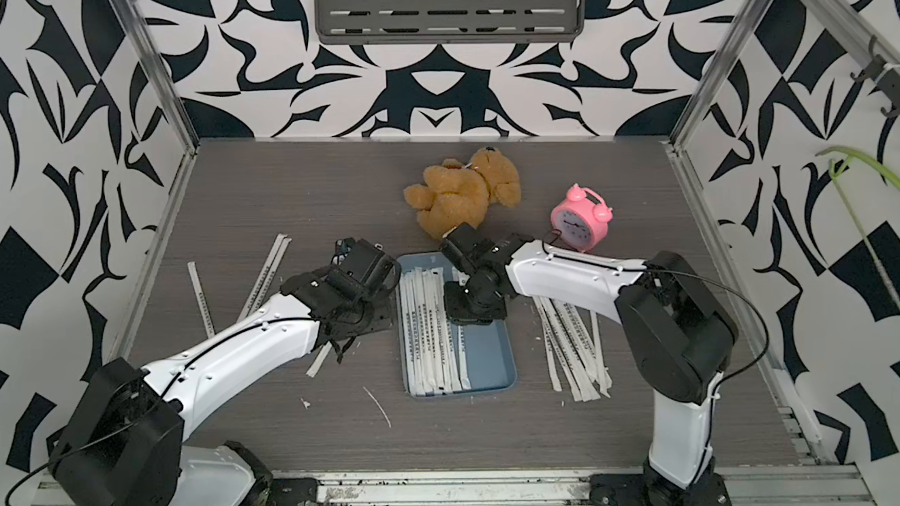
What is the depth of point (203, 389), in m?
0.459
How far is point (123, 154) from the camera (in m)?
1.008
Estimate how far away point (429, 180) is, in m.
0.994
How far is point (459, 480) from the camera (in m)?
0.791
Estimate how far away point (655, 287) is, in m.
0.559
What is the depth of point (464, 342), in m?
0.912
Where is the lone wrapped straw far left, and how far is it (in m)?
(193, 272), 1.002 m
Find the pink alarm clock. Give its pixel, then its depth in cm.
(582, 212), 98.1 cm
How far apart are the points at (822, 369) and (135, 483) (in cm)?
104.7
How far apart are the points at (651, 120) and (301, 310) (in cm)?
100.1
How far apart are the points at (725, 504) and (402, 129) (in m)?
0.924
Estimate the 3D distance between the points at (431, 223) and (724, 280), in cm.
58.9
